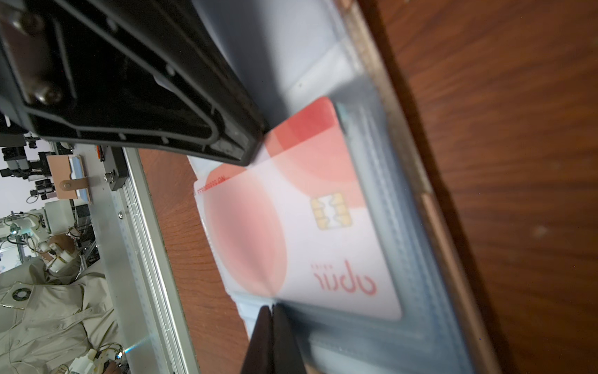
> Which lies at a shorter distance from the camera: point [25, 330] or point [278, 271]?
Point [278, 271].
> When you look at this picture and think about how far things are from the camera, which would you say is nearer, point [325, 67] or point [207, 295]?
Point [325, 67].
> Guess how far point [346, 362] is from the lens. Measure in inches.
3.4 inches.
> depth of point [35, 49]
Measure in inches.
2.6 inches.
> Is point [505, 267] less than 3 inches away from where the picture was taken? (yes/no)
Yes.
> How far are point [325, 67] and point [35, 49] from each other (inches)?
3.5 inches.
